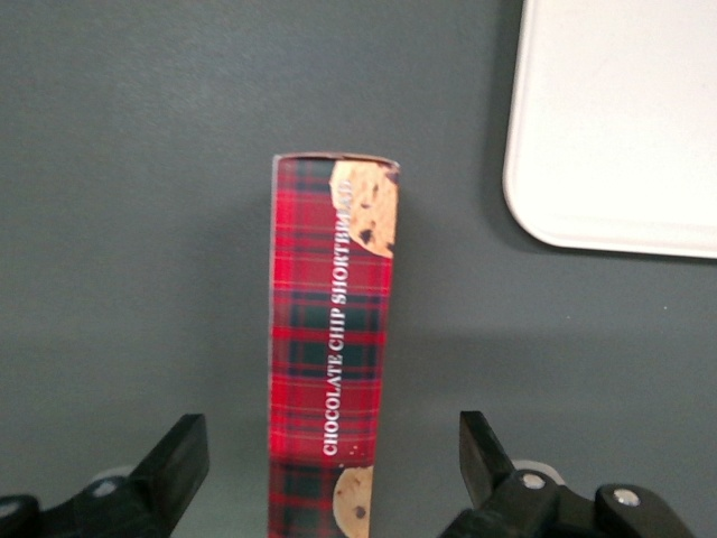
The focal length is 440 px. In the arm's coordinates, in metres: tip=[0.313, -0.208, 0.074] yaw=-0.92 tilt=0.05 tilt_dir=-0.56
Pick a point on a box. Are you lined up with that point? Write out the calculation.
Box: at (333, 349)
Going straight down, the gripper lands at: (329, 414)
Offset right in the image ~ 0.003 m
Offset up in the image ~ 0.030 m
Image right, in the arm's axes = (cos(yaw), sin(yaw)) = (cos(-0.92), sin(-0.92)) = (0.606, -0.796)
Image up, in the arm's axes = (-sin(yaw), cos(yaw)) = (0.796, 0.606)
Move = offset right * image right + offset up * image up = 0.003 * (0.606, -0.796) + 0.030 * (0.796, 0.606) = (0.026, 0.016) m
New position = tip + move = (0.313, -0.208) + (0.026, 0.016) = (0.339, -0.192) m
Distance to move = sqrt(0.026**2 + 0.016**2) = 0.031 m
Lined up (within 0.02 m)? 0.031 >= 0.02, so no
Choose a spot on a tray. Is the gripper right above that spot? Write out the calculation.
Tray: at (627, 124)
Going straight down, the gripper lands at: (329, 414)
Offset right in the image ~ 0.154 m
Offset up in the image ~ 0.118 m
Image right, in the arm's axes = (cos(yaw), sin(yaw)) = (cos(-0.92), sin(-0.92)) = (0.606, -0.796)
Image up, in the arm's axes = (-sin(yaw), cos(yaw)) = (0.796, 0.606)
Move = offset right * image right + offset up * image up = 0.154 * (0.606, -0.796) + 0.118 * (0.796, 0.606) = (0.187, -0.051) m
New position = tip + move = (0.313, -0.208) + (0.187, -0.051) = (0.500, -0.259) m
Distance to move = sqrt(0.187**2 + (-0.051)**2) = 0.194 m
Lined up (within 0.02 m)? 0.194 >= 0.02, so no
